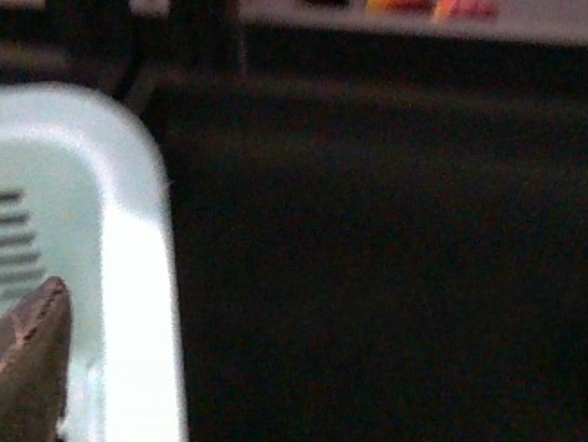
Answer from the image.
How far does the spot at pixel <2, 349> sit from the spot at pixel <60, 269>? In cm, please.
19 cm
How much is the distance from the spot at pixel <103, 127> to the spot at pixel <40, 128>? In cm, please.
2 cm
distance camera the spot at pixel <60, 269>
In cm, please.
27 cm
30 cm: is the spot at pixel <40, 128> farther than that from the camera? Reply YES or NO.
NO
